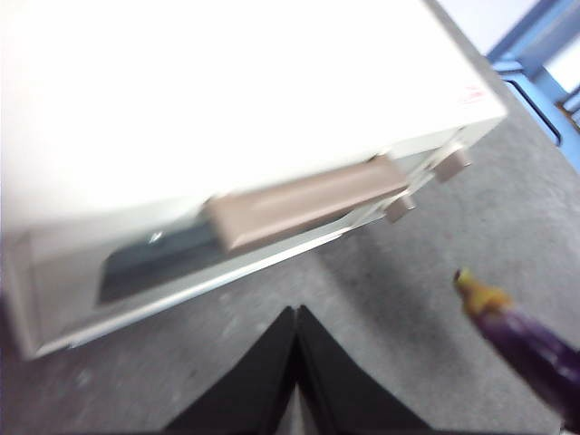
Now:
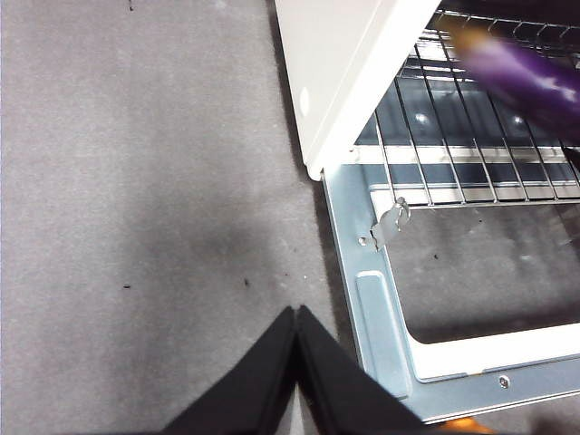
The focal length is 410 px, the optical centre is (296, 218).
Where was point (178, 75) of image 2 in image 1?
out of view
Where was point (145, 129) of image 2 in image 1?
out of view
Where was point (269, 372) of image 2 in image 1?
on the gripper
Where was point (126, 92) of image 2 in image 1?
out of view
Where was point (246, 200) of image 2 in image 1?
out of view
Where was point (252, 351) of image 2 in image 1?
on the gripper
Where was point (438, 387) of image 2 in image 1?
out of view
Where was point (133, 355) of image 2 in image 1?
out of view
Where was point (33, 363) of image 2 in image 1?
out of view
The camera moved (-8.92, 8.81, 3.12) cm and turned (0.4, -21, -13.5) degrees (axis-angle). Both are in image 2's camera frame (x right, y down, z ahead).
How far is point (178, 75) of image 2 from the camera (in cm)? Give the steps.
Match in image 1: out of view, so can't triangulate
Estimated depth ≈ 33.5 cm
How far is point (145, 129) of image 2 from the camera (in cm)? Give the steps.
Match in image 1: out of view, so can't triangulate
Estimated depth ≈ 30.7 cm
